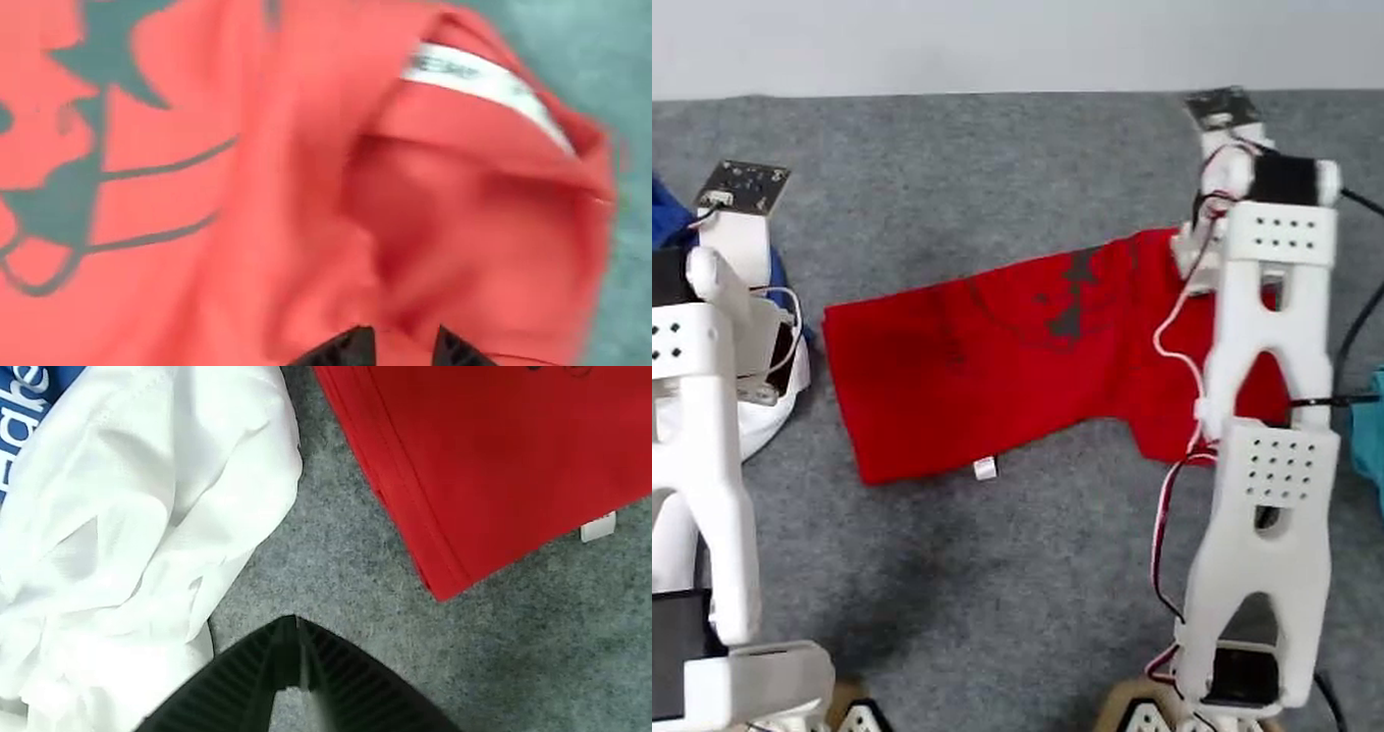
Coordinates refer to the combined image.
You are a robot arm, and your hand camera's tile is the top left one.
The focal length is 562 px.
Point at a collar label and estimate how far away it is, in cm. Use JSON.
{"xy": [481, 78], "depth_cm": 14.9}
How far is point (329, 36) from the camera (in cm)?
14.5
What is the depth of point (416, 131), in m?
0.149
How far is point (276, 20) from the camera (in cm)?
14.9
